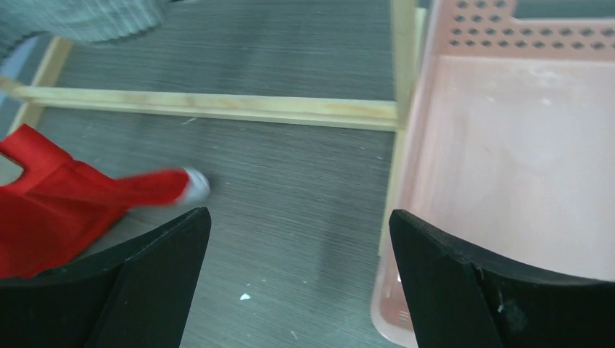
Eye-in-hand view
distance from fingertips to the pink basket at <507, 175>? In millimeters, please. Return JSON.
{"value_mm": 239}
